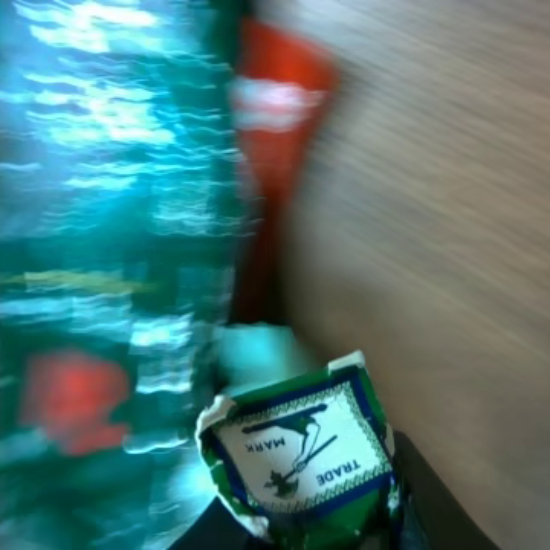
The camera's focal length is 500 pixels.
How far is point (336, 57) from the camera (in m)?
0.14
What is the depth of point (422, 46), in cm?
13.2
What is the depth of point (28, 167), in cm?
16.5
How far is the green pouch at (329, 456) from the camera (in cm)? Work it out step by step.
Real span ≈ 2.5 cm
Edge pixels: (218, 492), (391, 437)
Apparent span = √((391 - 218)² + (492 - 437)²) = 182 px
Depth = focal length × real span / apparent span = 500 × 2.5 / 182 = 6.9 cm
